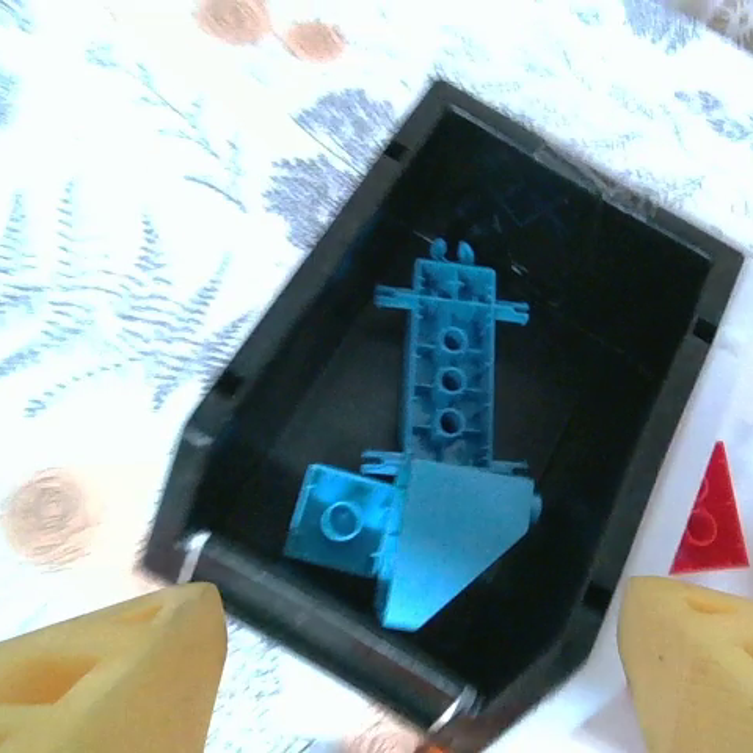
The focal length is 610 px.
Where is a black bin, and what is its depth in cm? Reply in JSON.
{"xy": [625, 286], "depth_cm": 22.9}
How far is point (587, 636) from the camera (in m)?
0.158
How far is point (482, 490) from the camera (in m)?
0.185
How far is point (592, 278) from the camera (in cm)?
23.6
